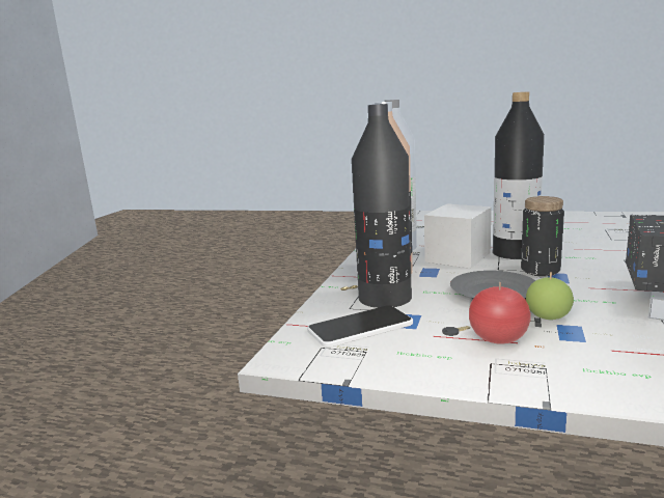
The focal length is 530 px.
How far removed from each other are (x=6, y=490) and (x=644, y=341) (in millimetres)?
2028

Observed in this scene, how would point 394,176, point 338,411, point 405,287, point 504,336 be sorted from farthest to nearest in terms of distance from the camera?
point 338,411
point 405,287
point 394,176
point 504,336

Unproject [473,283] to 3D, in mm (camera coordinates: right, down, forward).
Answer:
(241, 59, 899)

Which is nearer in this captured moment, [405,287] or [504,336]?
[504,336]

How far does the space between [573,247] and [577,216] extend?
0.911 ft

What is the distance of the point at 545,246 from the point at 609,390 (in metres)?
0.37

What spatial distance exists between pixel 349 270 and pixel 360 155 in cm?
30.1

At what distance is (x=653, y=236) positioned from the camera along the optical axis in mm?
735

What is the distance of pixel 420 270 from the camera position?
1.00 m

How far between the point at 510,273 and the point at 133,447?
167.8 cm

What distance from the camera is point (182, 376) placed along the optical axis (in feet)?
8.20

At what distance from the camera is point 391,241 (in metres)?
0.81

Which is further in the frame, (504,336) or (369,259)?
(369,259)

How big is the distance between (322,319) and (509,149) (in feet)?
1.57

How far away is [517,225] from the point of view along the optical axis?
100.5 centimetres

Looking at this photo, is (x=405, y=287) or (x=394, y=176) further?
(x=405, y=287)

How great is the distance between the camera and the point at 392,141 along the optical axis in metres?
0.78

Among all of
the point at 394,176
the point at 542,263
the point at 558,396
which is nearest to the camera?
the point at 558,396

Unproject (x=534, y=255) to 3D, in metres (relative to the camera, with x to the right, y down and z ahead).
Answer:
(0.352, 0.012, 0.917)

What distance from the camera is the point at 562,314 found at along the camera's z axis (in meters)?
0.74

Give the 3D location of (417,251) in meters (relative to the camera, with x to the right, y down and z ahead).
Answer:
(0.181, 0.005, 1.115)

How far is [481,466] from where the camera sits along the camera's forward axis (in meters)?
1.78

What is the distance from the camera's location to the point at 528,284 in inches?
33.90
